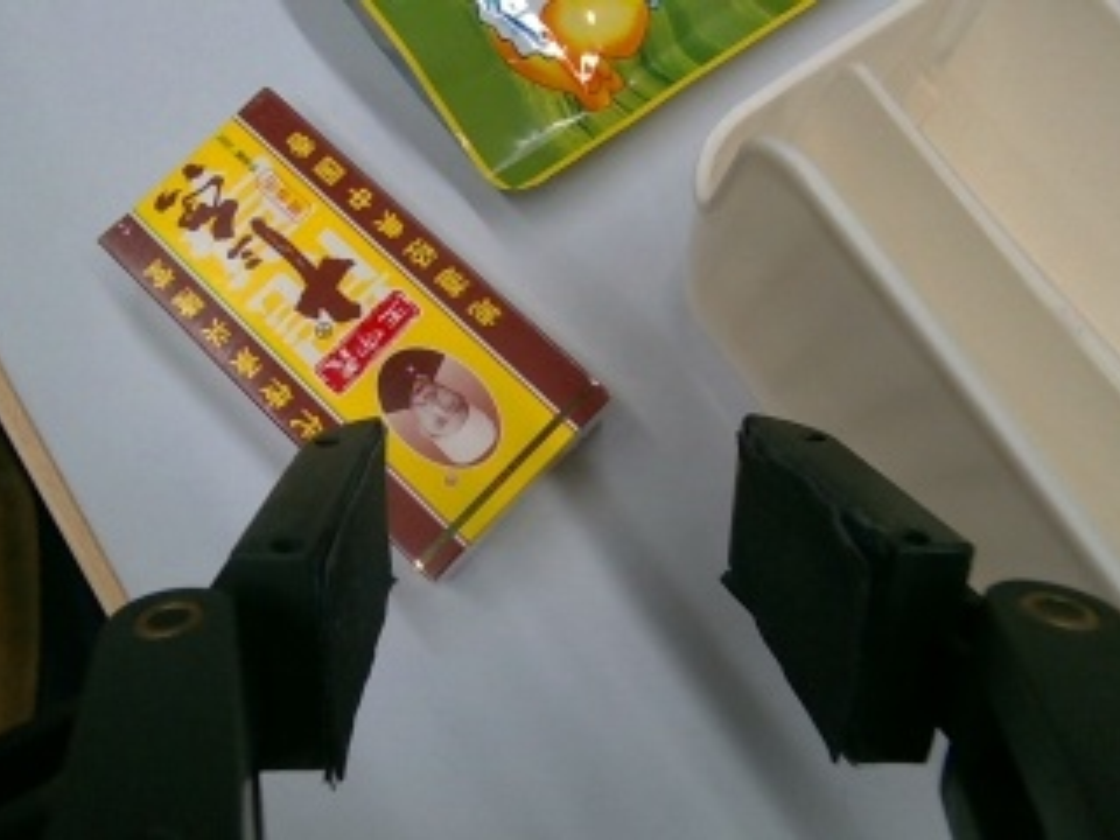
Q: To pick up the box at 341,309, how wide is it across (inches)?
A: about 2.3 inches
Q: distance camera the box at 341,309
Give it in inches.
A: about 7.2 inches
